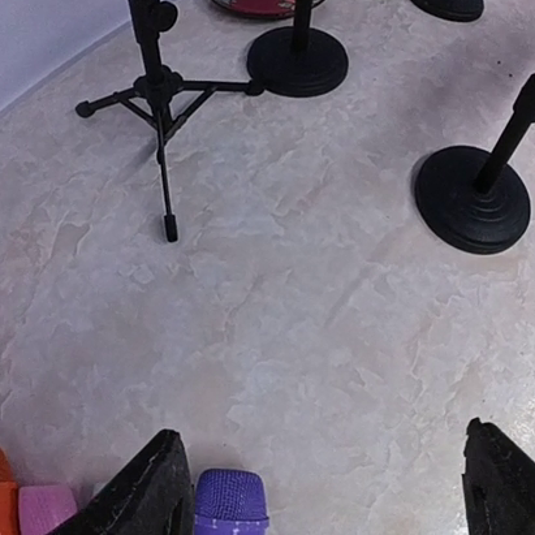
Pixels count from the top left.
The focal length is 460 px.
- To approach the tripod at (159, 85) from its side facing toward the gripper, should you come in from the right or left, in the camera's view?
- right
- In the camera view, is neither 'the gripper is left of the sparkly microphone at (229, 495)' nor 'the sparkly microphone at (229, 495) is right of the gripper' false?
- no
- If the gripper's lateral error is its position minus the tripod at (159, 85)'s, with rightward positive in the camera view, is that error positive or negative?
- positive
